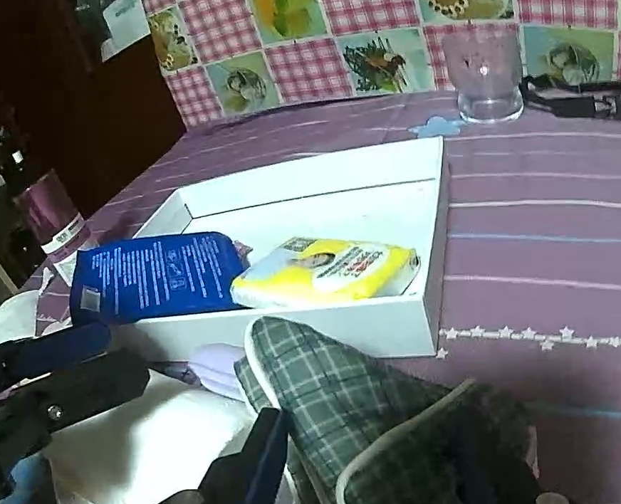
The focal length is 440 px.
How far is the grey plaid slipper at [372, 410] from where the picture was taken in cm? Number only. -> 12.0
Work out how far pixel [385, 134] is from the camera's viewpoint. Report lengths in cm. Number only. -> 48.5
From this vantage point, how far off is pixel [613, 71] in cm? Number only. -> 42.7
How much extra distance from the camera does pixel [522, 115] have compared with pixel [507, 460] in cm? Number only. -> 34.0
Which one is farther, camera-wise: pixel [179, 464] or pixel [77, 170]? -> pixel [77, 170]
